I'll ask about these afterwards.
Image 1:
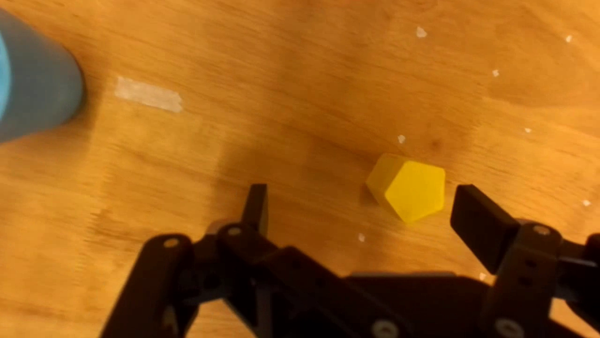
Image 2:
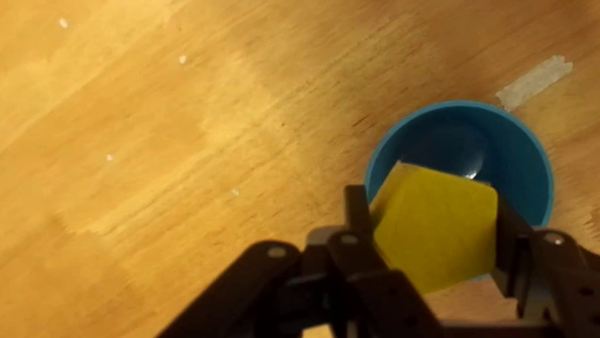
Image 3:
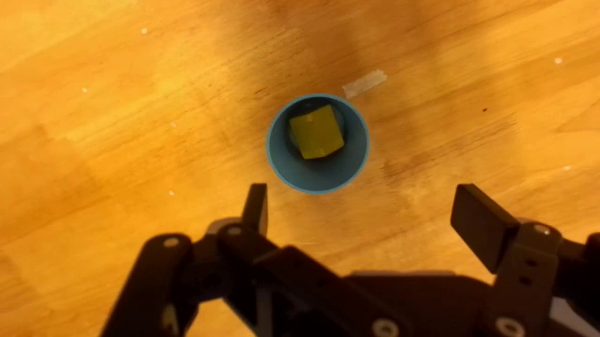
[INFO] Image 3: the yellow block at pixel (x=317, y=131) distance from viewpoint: 31 cm.
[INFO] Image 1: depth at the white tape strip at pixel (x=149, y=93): 24 cm.
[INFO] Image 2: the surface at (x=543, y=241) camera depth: 12 cm.
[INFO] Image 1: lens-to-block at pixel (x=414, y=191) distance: 21 cm.
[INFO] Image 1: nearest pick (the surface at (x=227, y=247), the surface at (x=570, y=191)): The surface at (x=227, y=247).
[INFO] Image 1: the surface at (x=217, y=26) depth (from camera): 24 cm.
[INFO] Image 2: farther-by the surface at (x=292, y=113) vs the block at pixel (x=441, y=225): 17 cm.
